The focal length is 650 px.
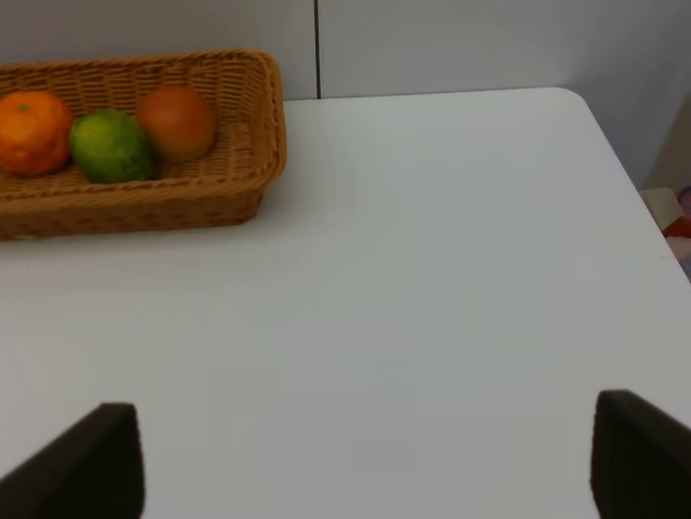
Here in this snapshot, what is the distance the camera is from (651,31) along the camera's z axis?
65.8 centimetres

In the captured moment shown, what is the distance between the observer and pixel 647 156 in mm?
782

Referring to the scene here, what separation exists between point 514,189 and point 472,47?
0.558 feet

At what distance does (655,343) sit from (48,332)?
0.429 m

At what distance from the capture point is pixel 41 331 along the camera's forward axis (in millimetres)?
471

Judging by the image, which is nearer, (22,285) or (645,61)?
(22,285)

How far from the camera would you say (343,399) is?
428 mm

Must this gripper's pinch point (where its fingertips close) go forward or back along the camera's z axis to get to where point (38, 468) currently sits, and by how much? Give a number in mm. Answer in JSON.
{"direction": "back", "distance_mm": 26}

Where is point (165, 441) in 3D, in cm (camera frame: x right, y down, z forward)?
(-11.2, 11.0, 40.9)

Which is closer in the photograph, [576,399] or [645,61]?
[576,399]

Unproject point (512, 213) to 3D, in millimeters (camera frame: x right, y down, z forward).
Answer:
(143, -43, 555)

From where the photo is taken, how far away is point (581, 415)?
418 millimetres

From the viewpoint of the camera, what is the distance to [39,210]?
47.9cm

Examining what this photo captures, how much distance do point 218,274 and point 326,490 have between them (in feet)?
0.647

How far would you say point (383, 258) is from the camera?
0.519 metres

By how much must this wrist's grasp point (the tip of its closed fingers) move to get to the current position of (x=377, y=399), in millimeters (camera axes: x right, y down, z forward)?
(17, 58, 308)

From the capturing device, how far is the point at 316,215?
0.556 metres

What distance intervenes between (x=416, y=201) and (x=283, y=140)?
129mm

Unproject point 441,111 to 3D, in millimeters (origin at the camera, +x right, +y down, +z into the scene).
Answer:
(98, -156, 667)

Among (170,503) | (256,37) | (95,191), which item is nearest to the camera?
(170,503)

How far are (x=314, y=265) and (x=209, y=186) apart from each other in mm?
101

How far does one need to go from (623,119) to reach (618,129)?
0.044 ft

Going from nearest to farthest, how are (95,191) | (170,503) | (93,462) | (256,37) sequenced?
(93,462) → (170,503) → (95,191) → (256,37)

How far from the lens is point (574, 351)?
45.3 cm

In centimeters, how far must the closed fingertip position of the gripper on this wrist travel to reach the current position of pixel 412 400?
31.5

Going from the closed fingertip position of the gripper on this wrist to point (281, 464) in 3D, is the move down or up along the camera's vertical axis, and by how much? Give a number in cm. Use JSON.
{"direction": "down", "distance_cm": 9.1}
